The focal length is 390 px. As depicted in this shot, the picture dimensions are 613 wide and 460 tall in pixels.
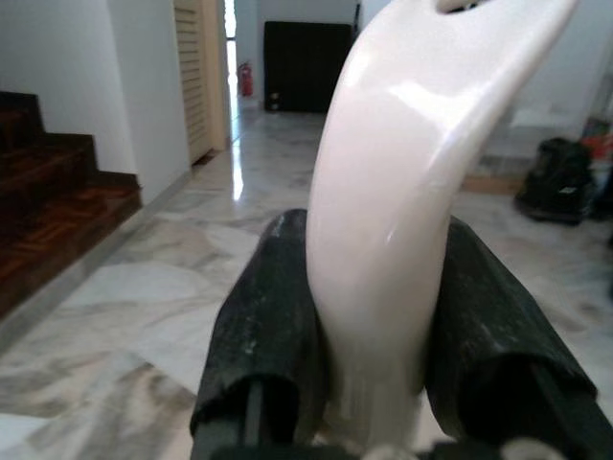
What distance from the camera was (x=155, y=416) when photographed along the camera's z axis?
90.7 cm

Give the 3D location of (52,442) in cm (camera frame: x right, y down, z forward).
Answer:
(-56.5, 48.0, 84.9)

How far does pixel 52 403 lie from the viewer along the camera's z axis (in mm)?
923

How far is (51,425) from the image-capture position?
2.890ft

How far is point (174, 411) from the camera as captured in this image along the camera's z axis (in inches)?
36.07

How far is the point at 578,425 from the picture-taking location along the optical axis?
0.078 meters

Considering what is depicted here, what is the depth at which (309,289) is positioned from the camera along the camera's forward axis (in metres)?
0.064

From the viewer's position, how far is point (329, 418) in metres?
0.068

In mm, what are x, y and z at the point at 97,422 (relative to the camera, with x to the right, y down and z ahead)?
(-489, 458, 889)

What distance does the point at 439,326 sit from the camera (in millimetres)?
63

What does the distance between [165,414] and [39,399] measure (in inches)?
12.39

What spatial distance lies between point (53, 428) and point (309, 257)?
1100mm

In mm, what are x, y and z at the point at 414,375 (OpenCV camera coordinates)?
(18, 26, 65)

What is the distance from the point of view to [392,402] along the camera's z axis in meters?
0.067
